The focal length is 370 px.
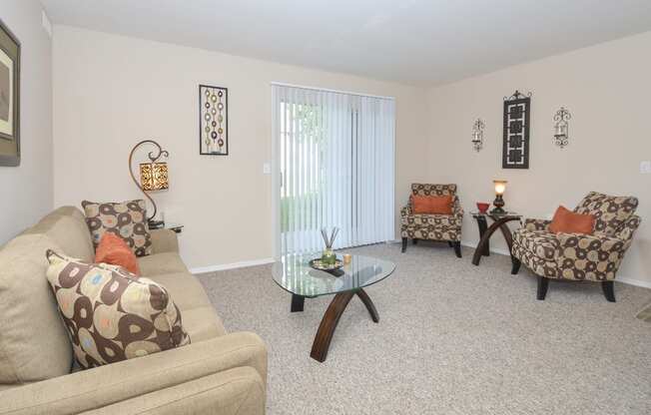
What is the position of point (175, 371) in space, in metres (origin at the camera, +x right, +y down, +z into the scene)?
(-0.42, 0.46, 1.04)

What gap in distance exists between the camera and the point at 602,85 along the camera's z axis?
385 centimetres

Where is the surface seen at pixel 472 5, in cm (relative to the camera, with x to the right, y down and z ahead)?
(117, -160, 291)

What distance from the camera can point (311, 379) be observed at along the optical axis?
6.59ft

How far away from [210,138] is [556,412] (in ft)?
12.3

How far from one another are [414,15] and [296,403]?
3.03 meters

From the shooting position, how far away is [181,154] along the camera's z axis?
3.93 meters

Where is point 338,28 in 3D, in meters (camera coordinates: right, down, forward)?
(0.12, -1.66, 3.40)

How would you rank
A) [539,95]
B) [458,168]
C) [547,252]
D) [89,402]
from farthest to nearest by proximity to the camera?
1. [458,168]
2. [539,95]
3. [547,252]
4. [89,402]

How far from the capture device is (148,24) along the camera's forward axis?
3.30 metres

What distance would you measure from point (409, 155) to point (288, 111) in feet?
7.23

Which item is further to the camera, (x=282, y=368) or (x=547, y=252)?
(x=547, y=252)

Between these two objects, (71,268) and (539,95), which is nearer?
(71,268)

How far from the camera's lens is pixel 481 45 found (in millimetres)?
3848

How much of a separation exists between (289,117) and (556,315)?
3460 millimetres

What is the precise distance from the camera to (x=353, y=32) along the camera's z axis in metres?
3.51

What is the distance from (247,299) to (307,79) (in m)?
2.89

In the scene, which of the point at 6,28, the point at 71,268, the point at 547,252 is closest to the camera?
the point at 71,268

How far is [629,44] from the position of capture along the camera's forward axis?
11.9 ft

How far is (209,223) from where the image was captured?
414 centimetres

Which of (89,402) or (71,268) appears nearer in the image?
(89,402)

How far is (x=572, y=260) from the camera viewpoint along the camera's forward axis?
312 centimetres

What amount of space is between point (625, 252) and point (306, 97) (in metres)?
3.80
